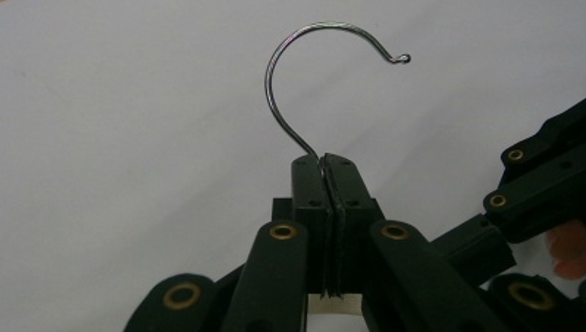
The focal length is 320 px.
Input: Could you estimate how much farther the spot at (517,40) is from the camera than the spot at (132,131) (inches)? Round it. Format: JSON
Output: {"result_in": 2}
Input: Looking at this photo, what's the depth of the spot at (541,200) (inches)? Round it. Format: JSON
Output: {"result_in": 4}
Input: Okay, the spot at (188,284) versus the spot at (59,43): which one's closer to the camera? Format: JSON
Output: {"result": "spot at (188,284)"}
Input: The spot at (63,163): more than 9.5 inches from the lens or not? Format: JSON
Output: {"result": false}
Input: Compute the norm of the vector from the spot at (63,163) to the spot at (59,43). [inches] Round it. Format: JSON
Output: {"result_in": 4}
